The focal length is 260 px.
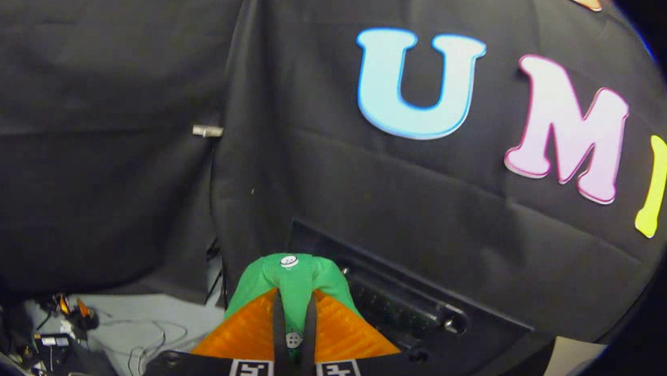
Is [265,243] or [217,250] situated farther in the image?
[217,250]

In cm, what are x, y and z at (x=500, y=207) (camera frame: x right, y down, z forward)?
(38.4, 5.3, 51.4)

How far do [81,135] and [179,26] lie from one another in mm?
485

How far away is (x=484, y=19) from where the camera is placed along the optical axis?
425 millimetres

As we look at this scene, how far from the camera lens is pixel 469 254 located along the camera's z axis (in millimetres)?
563

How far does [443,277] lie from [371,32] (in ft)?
2.437

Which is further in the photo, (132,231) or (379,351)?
(132,231)

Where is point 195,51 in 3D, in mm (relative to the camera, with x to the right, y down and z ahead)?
(-418, -495, 637)

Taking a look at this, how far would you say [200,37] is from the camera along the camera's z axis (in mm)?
625

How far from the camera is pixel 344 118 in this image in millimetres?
664

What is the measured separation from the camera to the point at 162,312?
33.48 inches

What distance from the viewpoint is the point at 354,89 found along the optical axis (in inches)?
24.97

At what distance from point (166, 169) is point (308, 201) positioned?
1.610 ft

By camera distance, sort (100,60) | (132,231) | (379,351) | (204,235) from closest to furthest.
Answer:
(379,351)
(100,60)
(132,231)
(204,235)

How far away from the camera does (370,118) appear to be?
2.071 ft

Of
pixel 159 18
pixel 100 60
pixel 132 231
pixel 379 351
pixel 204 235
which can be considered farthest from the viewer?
pixel 204 235

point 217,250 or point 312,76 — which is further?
point 217,250

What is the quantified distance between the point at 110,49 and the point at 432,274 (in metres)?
1.131

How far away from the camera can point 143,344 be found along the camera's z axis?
0.653 meters

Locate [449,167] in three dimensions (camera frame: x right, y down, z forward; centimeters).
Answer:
(26.7, -5.2, 56.1)

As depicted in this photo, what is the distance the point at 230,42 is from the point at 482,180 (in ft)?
2.886

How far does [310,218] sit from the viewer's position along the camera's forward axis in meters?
0.769

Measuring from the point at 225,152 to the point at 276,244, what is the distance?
0.399 m
